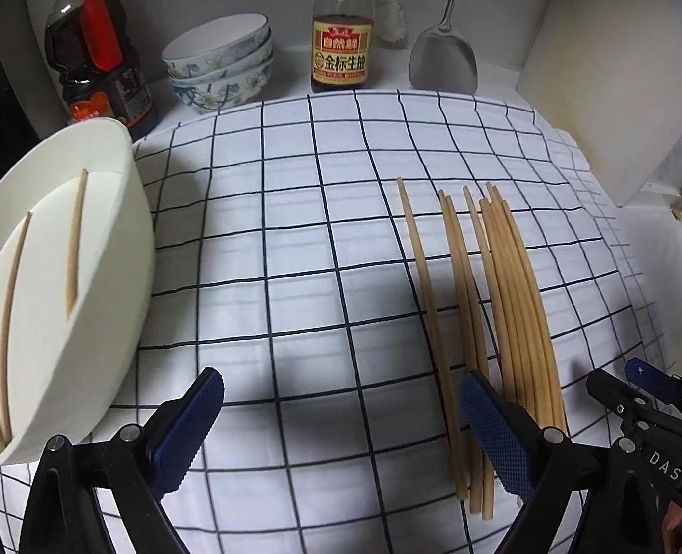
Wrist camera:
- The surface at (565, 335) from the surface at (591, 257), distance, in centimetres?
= 10.1
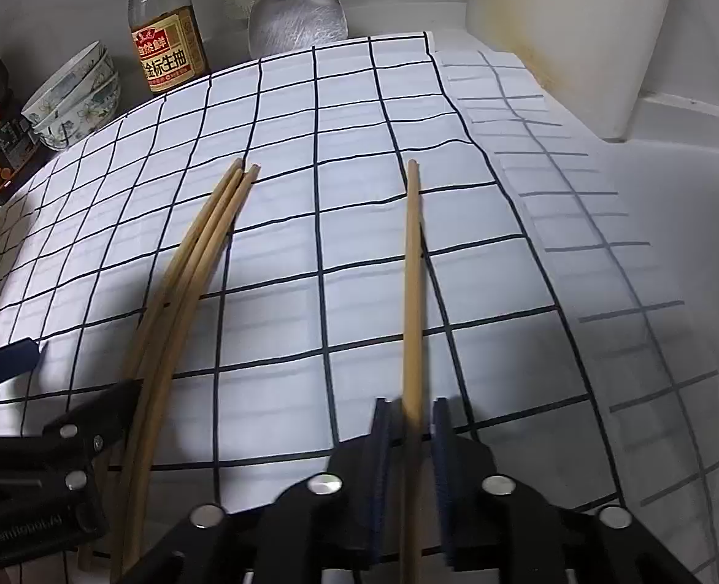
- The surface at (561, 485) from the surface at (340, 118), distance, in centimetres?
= 24.7
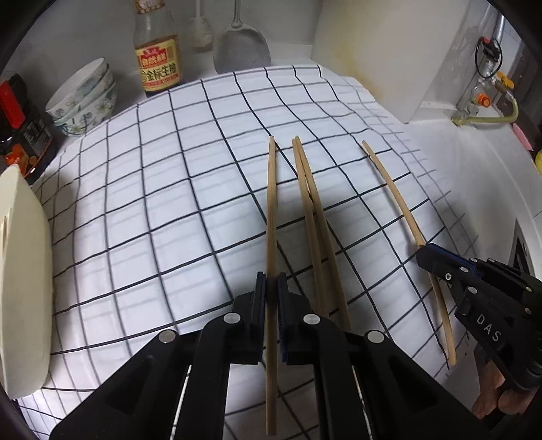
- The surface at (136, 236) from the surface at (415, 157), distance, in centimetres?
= 34.4
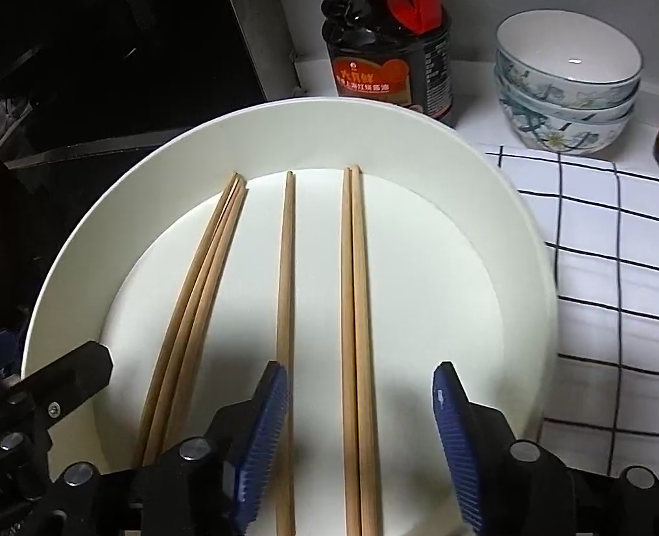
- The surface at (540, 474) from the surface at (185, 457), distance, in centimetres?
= 7.2
